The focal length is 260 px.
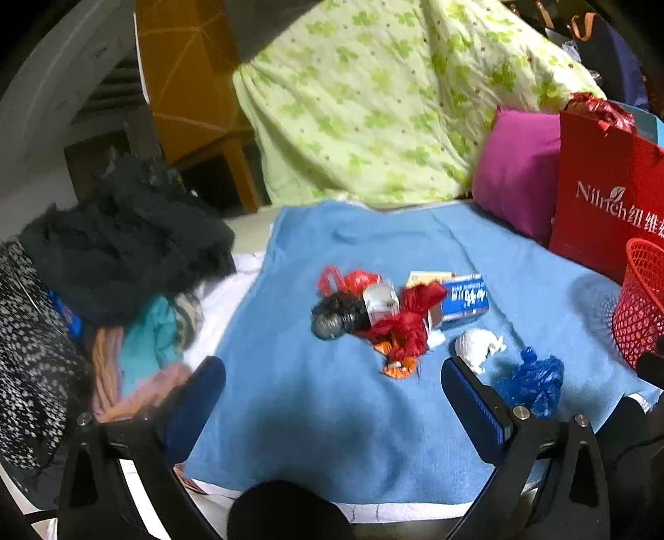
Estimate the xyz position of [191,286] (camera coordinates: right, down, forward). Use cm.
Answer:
(-38.4, 0.4, 62.9)

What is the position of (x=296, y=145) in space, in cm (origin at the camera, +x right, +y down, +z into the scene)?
(-13.9, -56.0, 90.9)

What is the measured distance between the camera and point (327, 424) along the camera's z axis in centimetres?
29.4

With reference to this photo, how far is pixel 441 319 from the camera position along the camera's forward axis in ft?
1.030

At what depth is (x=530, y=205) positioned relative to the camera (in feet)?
1.470

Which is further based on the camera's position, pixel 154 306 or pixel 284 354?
pixel 154 306

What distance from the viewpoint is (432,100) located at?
0.795 m

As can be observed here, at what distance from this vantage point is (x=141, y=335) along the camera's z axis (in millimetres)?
440

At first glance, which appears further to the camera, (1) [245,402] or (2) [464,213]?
(2) [464,213]

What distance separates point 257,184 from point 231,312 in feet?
2.338

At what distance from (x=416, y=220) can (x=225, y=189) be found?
79.3 cm

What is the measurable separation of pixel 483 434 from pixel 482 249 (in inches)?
20.95

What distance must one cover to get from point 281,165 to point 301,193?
160 millimetres

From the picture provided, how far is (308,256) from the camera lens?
685mm

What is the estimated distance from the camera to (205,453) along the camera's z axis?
289 mm

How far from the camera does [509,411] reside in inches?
2.39

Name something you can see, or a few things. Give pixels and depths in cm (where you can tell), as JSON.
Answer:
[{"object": "dark crumpled bag", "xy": [336, 317], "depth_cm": 39.1}, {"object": "silver carton", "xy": [380, 300], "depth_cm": 33.1}, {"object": "green flowered quilt", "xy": [373, 99], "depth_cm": 84.9}, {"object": "crumpled blue plastic bag", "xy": [530, 380], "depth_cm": 19.7}, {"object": "white paper wad", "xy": [477, 344], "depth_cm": 28.2}, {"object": "red mesh basket", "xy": [640, 307]}]
